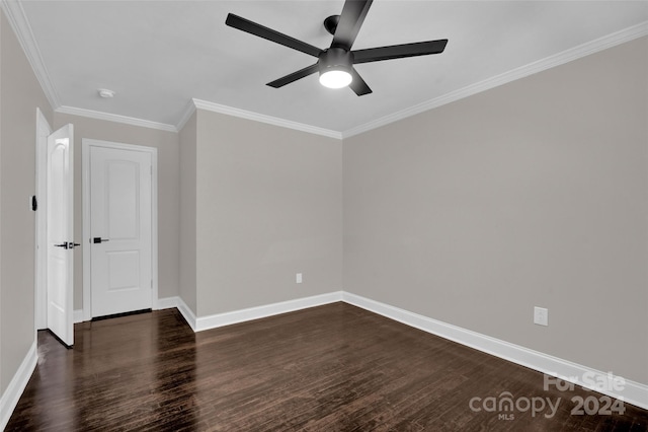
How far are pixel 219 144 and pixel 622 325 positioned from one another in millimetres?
3931

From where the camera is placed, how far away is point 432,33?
7.29ft

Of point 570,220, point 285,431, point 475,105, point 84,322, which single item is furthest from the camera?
point 84,322

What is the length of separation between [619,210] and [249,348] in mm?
3200

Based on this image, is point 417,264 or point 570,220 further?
point 417,264

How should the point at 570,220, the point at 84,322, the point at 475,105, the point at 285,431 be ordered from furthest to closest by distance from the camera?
the point at 84,322 → the point at 475,105 → the point at 570,220 → the point at 285,431

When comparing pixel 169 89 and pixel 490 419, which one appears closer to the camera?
pixel 490 419

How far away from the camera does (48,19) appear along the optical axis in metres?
2.06

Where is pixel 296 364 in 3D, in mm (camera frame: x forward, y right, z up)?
(2746, -239, -1275)

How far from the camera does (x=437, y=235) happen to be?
11.3 ft

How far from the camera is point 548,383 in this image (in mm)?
2445

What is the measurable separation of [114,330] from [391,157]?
3.76m

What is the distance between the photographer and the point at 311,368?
2.67 metres

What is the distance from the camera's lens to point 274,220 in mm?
4148

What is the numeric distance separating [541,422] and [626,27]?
8.74 feet

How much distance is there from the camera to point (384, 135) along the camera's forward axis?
409 cm

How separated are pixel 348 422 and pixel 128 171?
3.86 m

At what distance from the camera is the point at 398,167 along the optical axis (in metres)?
3.90

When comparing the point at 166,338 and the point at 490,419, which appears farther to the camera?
the point at 166,338

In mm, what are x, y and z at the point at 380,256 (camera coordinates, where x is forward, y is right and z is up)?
(4148, 730, -519)

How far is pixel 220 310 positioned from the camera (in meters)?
3.67

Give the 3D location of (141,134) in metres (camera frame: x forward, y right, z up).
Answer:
(4.16, -2.38, 1.06)

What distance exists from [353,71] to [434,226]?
6.76 ft
